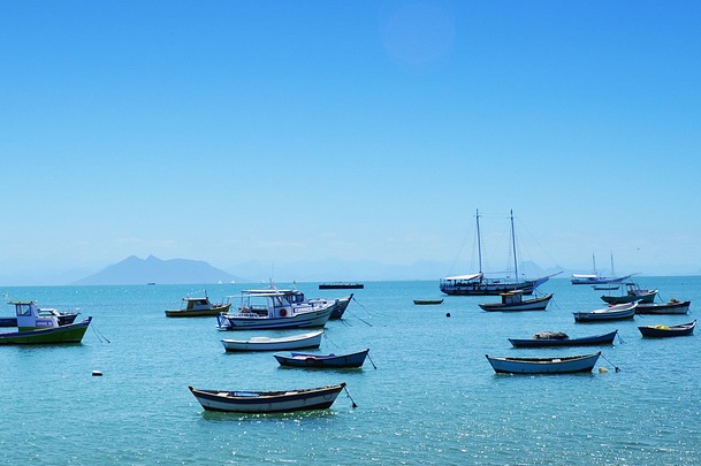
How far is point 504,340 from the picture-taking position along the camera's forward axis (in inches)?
2712

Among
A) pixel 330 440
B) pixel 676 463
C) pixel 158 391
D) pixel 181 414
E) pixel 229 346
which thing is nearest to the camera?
pixel 676 463

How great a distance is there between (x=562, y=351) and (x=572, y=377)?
6262mm

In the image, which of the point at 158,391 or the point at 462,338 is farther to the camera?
the point at 462,338

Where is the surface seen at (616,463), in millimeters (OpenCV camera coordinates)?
(7098, 6141, 22831)

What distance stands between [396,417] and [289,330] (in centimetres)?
4430

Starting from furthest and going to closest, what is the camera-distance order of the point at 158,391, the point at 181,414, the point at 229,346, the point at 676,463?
the point at 229,346 → the point at 158,391 → the point at 181,414 → the point at 676,463

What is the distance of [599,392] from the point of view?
3717 cm

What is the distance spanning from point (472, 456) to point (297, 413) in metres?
9.83

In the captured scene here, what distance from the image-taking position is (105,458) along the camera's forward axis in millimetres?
26640

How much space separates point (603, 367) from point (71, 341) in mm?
45841

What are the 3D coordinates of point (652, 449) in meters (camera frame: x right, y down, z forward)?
(8.66, 6.22, 24.46)

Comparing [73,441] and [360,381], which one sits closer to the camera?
[73,441]

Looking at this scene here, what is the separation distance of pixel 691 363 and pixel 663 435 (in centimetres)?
2314

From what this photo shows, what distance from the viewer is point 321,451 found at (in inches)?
1040

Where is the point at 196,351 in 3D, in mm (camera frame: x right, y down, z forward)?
(-10960, 8563, 65431)

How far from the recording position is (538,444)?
2600 centimetres

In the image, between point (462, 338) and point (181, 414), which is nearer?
point (181, 414)

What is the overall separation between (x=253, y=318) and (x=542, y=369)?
38048mm

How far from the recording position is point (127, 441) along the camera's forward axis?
29406 mm

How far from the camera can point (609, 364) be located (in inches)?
1895

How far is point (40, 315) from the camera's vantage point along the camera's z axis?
249 feet

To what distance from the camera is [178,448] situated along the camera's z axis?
27.7m
